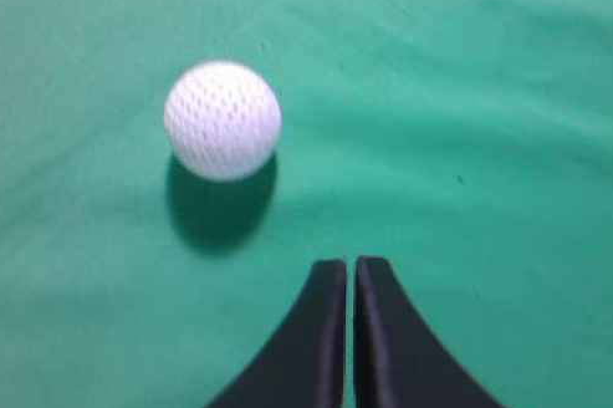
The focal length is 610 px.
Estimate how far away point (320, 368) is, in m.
0.079
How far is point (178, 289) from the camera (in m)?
0.224
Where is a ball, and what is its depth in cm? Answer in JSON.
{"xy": [223, 115], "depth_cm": 19.4}
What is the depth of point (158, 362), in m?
0.220
